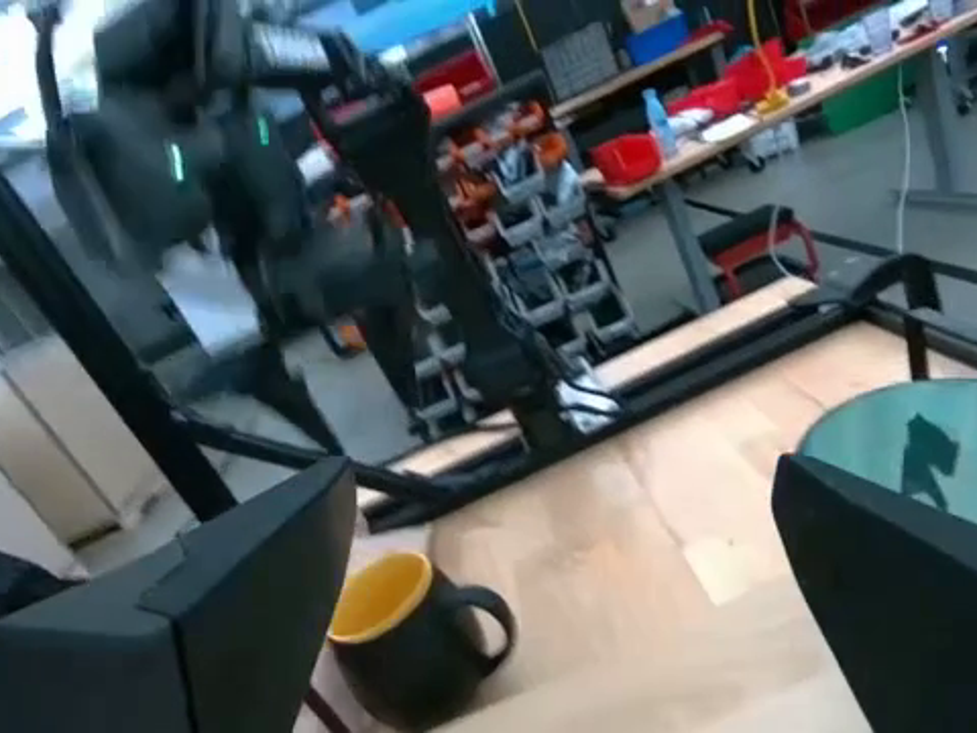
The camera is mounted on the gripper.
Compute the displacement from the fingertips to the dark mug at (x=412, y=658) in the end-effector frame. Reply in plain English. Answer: About 7.0 centimeters to the left, 28.3 centimeters down and 25.2 centimeters forward.
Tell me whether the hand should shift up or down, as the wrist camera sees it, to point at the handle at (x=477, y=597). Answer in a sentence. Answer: It's down.
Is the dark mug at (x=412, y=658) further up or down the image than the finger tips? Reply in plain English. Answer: The dark mug at (x=412, y=658) is further down in the image.
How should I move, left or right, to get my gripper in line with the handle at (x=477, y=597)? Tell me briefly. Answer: Hmm, left.
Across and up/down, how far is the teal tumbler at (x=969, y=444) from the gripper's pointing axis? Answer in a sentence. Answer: To center the teal tumbler at (x=969, y=444) on the tool axis, the gripper moves 17.8 centimeters to the right and 6.4 centimeters down.
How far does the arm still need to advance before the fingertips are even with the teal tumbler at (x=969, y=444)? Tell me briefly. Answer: Looks like 14.0 centimeters.
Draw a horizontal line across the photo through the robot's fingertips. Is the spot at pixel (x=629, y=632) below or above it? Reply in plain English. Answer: In the photo, the spot at pixel (x=629, y=632) is below the robot's fingertips.
